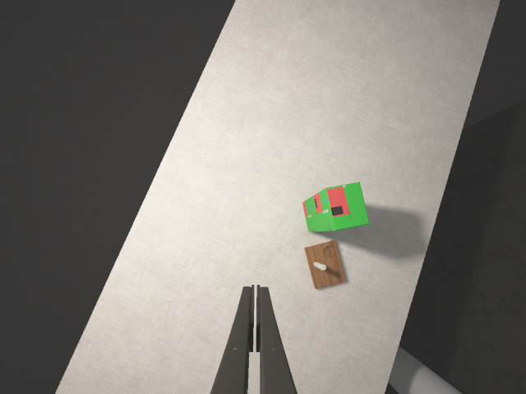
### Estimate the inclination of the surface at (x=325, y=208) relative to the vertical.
0°

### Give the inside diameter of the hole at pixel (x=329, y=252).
23 millimetres

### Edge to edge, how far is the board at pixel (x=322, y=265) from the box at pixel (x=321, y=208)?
25 millimetres

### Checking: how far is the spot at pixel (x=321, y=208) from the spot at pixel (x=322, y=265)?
112 millimetres

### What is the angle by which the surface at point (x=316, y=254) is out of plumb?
90°

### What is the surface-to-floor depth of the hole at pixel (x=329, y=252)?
6 millimetres

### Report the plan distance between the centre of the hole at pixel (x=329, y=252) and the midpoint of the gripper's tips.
146 millimetres

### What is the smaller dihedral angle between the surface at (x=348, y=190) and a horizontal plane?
0°

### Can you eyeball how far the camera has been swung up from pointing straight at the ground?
8°

